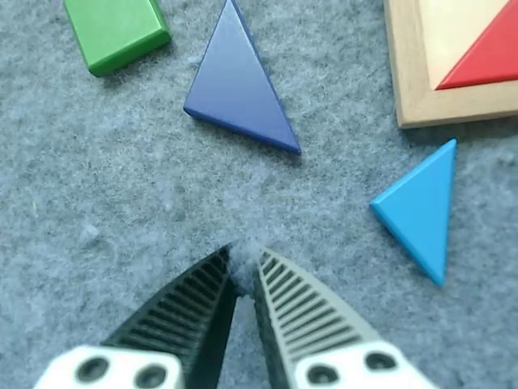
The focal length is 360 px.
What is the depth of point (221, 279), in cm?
11.2
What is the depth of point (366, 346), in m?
0.077
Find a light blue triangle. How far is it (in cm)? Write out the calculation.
Location: (421, 207)
Edge pixels: (370, 205), (449, 212)
Span in the image = √((449 − 370)² + (212 − 205)²) = 79 px
Physical span ≈ 2.4 cm
Distance from the camera = focal length × physical span / span in the image = 360 × 2.4 / 79 = 10.9 cm
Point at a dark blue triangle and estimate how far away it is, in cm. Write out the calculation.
Location: (239, 85)
Edge pixels: (186, 111), (267, 74)
Span in the image = √((267 − 186)² + (111 − 74)²) = 89 px
Physical span ≈ 3.2 cm
Distance from the camera = focal length × physical span / span in the image = 360 × 3.2 / 89 = 12.9 cm
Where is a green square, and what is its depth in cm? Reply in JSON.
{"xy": [116, 32], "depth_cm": 14.2}
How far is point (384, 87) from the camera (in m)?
0.131
